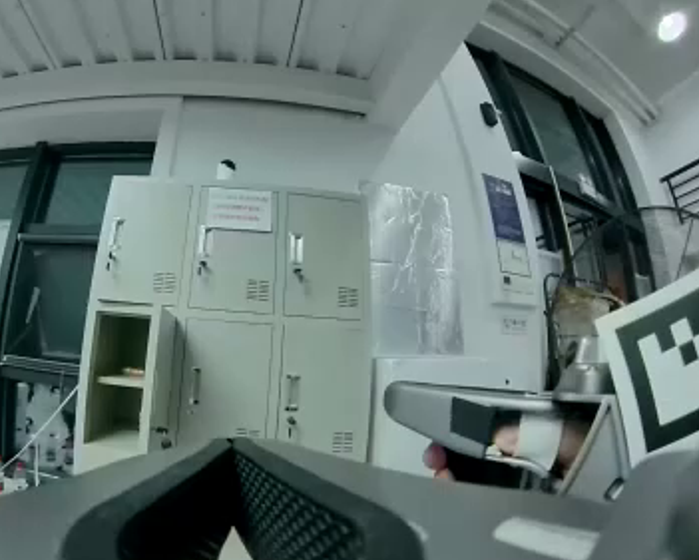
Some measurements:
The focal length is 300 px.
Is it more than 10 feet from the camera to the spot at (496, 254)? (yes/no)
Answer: No.
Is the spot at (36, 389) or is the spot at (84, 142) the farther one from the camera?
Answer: The spot at (84, 142).
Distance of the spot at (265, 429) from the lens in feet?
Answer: ~2.6 feet.
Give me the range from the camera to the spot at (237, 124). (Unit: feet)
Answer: ~4.9 feet.
